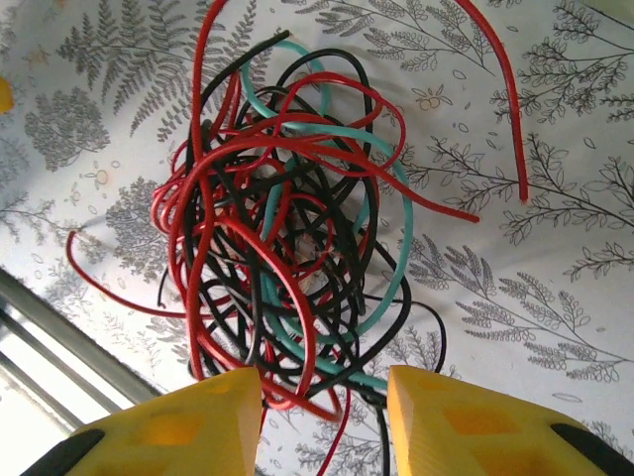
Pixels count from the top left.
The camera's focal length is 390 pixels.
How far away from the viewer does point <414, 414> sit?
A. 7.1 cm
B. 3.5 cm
A. 7.1 cm
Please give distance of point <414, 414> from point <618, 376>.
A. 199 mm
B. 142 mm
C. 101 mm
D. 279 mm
B. 142 mm
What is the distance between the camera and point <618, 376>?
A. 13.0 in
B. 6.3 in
B. 6.3 in
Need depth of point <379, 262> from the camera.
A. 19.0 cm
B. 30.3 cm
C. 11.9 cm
A. 19.0 cm
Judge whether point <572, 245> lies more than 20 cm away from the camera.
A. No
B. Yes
A. No
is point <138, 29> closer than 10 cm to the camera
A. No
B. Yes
A. No
